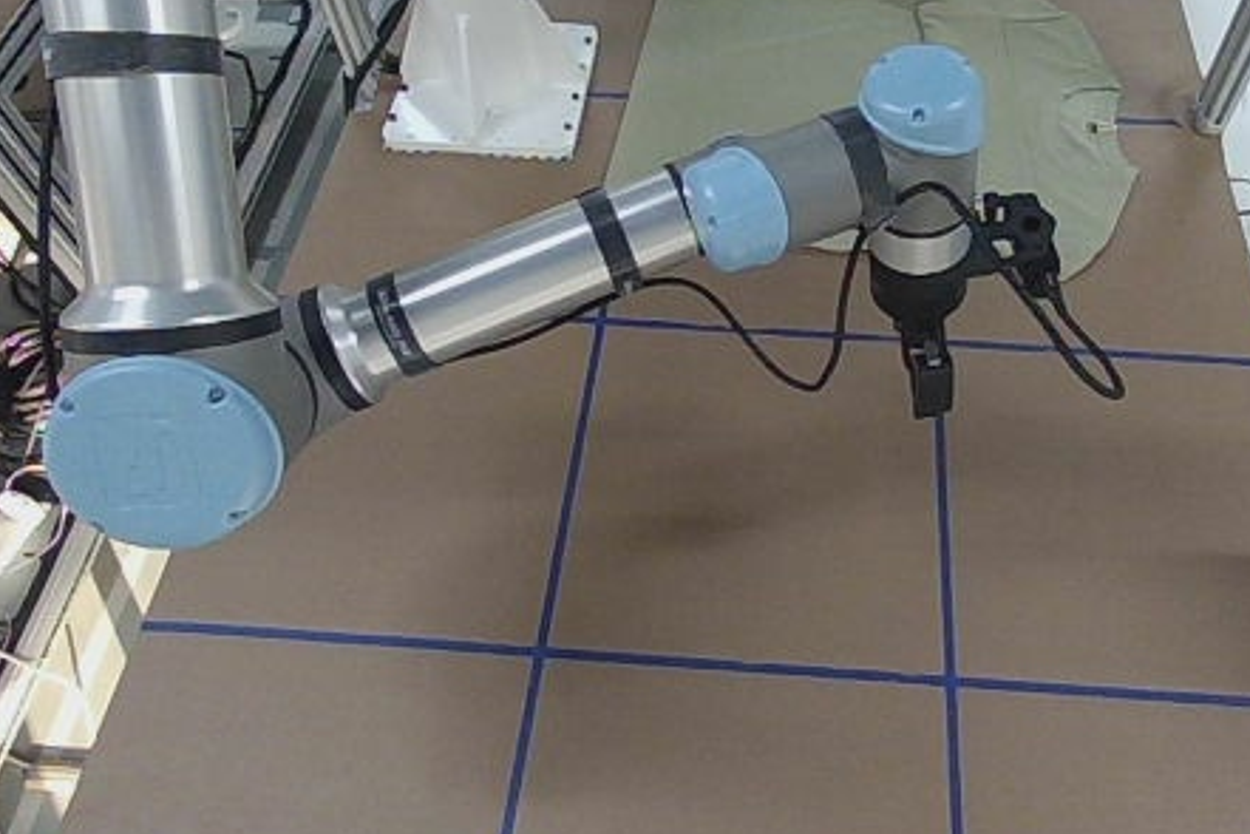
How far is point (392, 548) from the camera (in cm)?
108.6
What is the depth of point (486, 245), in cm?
75.5
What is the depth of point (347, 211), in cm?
135.1
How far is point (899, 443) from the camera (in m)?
1.156
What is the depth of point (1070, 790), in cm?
95.0
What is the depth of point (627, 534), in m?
1.095
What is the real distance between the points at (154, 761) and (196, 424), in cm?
57.3
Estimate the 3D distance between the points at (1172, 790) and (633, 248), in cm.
69.2
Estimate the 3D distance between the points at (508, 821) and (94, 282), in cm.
59.7
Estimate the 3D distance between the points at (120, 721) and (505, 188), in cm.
74.2
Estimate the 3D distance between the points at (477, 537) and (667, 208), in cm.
49.8
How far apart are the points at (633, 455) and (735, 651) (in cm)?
24.7
